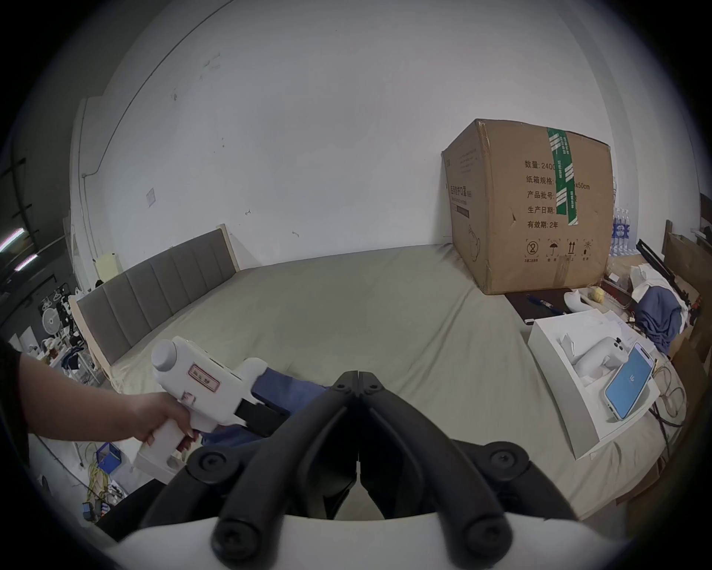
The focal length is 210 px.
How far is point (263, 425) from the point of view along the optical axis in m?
0.21

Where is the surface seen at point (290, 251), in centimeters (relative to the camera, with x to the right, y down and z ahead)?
(-43.2, -22.6, 133.5)

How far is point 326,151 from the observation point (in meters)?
1.02

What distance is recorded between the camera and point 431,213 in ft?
3.44

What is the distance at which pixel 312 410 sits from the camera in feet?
0.24

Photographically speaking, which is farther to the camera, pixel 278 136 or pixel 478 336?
pixel 278 136

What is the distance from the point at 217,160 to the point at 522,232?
5.874ft

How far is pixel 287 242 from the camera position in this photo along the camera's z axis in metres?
1.31

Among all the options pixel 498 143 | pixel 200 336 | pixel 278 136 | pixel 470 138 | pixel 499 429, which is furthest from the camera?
pixel 278 136

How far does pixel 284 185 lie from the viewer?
1.15 metres

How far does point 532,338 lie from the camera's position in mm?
327

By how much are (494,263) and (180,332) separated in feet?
3.89

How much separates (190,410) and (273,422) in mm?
107

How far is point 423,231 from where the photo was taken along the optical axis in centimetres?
110.1

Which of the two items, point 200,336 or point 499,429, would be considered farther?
point 200,336

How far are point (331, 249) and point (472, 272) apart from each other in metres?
0.83

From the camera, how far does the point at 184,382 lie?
0.16m

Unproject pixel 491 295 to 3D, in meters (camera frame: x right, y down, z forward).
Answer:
(0.405, 0.030, 0.544)

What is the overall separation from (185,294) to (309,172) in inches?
40.69

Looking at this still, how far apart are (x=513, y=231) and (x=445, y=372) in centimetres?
41.8

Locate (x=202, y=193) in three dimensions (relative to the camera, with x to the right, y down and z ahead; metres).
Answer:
(-1.213, -0.726, 1.277)

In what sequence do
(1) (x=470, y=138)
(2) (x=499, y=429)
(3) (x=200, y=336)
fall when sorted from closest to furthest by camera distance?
(2) (x=499, y=429) → (1) (x=470, y=138) → (3) (x=200, y=336)
